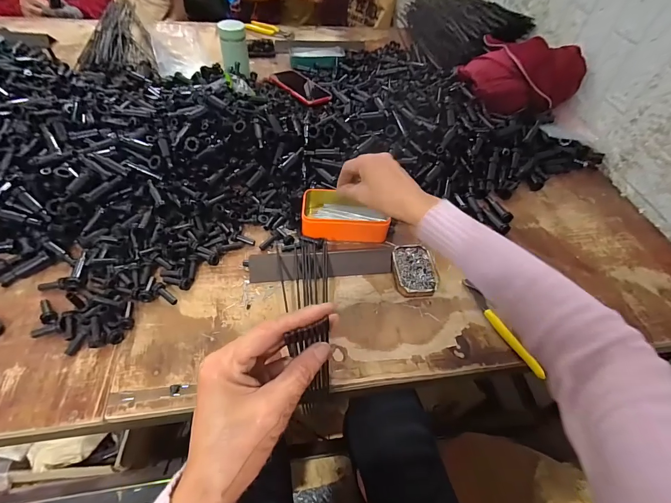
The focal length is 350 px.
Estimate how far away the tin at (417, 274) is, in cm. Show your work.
Edges: (414, 245), (414, 297)
Physical size ≈ 8.2 cm
Size in the image = 297 - 245 = 52 px
Depth = focal length × physical size / size in the image = 350 × 8.2 / 52 = 55.2 cm
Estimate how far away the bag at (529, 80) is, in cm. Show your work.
Edges: (456, 70), (587, 70)
Physical size ≈ 28.9 cm
Size in the image = 587 - 456 = 131 px
Depth = focal length × physical size / size in the image = 350 × 28.9 / 131 = 77.2 cm
